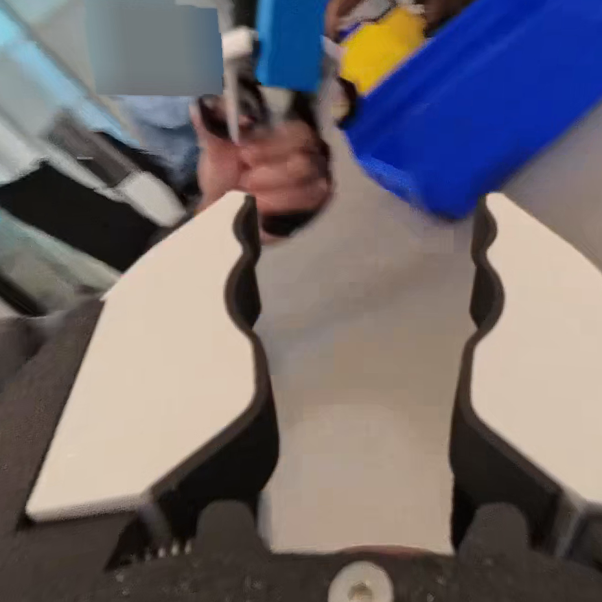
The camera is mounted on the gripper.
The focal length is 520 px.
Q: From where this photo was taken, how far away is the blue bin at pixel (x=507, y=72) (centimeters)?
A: I'd estimate 39.1 cm.
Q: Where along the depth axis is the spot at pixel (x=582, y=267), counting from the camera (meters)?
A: Estimated at 0.093 m.
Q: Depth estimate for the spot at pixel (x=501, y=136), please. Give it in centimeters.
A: Looks like 41.7 cm.
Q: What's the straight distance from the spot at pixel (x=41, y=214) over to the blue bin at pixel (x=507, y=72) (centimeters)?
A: Looks like 121.0 cm.
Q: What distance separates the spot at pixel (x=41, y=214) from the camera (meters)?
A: The camera is 1.321 m from the spot at pixel (x=41, y=214).
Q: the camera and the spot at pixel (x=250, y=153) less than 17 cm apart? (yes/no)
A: No
